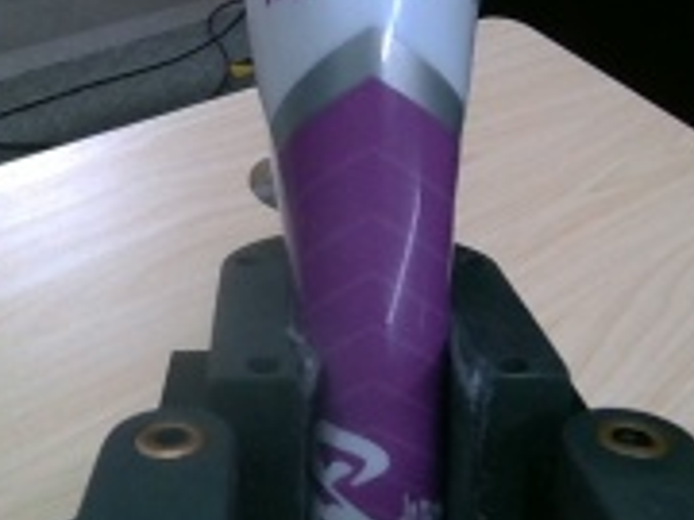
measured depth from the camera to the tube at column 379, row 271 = 0.09 metres
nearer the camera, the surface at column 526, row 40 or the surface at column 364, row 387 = The surface at column 364, row 387
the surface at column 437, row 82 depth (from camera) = 0.09 metres
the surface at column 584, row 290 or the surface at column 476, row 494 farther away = The surface at column 584, row 290
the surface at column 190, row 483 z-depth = 0.07 metres
